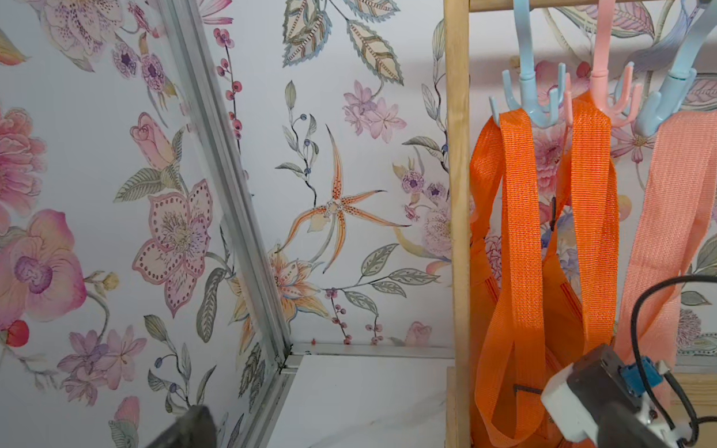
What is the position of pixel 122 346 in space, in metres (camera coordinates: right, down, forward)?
(-0.264, 0.130, 0.489)

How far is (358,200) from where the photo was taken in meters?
0.634

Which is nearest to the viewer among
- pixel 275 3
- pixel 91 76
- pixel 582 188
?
pixel 582 188

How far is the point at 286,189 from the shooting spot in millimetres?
651

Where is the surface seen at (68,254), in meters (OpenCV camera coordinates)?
(-0.282, 0.027, 0.428)

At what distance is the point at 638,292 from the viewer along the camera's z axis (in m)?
0.292

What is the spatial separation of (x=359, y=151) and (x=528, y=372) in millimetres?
382

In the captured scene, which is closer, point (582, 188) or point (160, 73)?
point (582, 188)

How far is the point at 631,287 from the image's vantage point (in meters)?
0.296

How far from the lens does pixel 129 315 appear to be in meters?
0.497

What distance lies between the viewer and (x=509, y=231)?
294mm

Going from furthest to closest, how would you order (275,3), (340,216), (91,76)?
(340,216) > (275,3) > (91,76)

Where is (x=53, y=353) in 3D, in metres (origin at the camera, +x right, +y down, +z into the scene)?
(-0.286, 0.114, 0.417)

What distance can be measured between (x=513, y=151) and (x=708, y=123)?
0.141 m

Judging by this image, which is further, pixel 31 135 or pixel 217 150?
pixel 217 150

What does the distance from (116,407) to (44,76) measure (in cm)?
33.4

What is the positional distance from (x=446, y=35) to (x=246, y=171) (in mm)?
461

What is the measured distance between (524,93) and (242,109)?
437mm

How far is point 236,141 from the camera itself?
0.626 metres

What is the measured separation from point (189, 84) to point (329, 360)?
0.487 metres

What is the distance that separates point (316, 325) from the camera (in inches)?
30.98

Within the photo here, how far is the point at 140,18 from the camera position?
50.2cm

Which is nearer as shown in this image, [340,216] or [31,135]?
[31,135]
